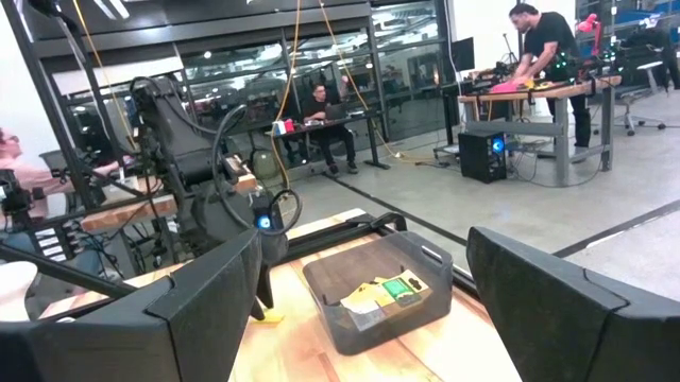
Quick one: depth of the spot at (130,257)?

1.558m

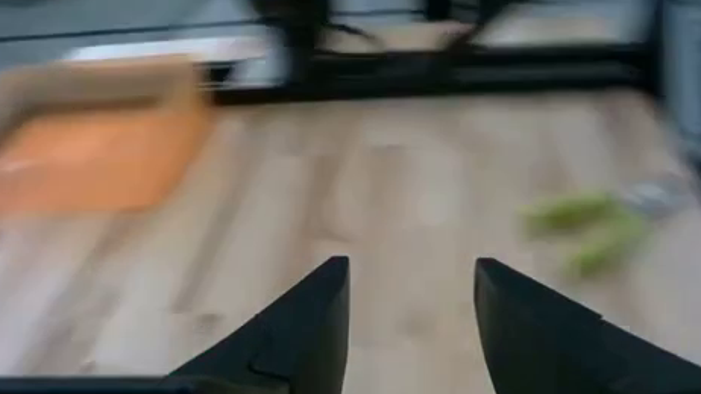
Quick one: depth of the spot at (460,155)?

0.462m

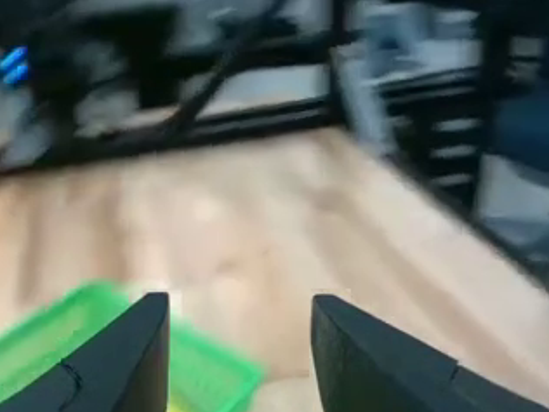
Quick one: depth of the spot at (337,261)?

0.500m

